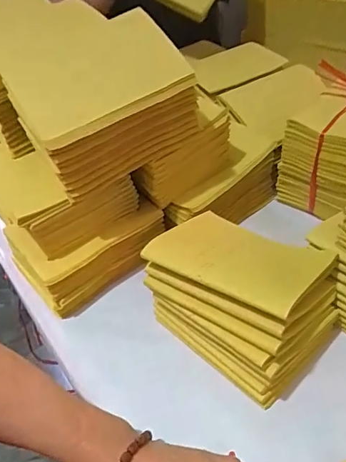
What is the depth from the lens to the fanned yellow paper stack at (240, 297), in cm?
42.8
